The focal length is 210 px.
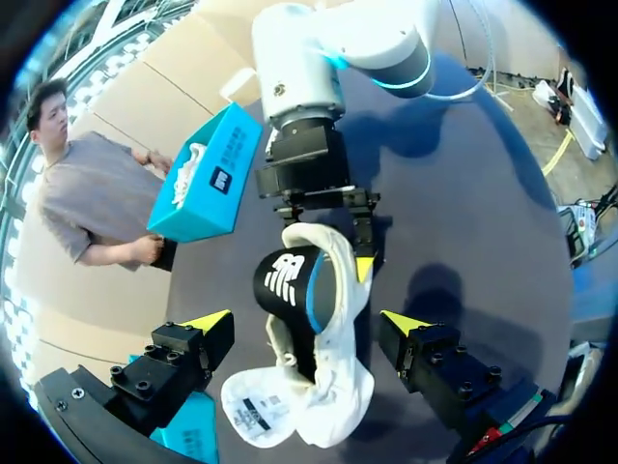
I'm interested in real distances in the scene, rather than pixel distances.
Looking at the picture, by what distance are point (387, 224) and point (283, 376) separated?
0.764ft

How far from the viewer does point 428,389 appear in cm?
4.7

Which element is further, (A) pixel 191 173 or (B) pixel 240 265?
(A) pixel 191 173

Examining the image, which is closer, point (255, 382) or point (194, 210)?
point (255, 382)

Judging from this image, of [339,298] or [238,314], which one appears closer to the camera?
[339,298]

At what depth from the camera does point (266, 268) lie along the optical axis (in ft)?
0.61

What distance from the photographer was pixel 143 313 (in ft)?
3.98

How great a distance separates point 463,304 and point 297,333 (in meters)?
0.20

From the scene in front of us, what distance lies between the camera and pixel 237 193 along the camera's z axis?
47.5cm

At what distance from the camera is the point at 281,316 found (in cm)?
17.1

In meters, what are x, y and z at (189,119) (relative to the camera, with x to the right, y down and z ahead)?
(-1.267, -1.267, 1.672)

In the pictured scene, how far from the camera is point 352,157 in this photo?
350 mm

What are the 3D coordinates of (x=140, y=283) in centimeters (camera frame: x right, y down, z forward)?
(-136.5, 38.4, 123.1)

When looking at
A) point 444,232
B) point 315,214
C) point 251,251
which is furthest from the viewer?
point 251,251

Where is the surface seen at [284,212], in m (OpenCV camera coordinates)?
(-0.029, -0.031, 0.259)

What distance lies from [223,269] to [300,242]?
0.970 feet

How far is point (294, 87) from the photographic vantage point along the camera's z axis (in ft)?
0.54

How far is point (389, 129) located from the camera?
32.8cm

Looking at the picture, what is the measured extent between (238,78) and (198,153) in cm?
169.0

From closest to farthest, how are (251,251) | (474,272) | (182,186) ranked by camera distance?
(474,272), (251,251), (182,186)

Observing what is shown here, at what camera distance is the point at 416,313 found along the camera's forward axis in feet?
0.70

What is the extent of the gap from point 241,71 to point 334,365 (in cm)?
237.1

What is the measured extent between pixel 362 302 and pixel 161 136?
2.18 m
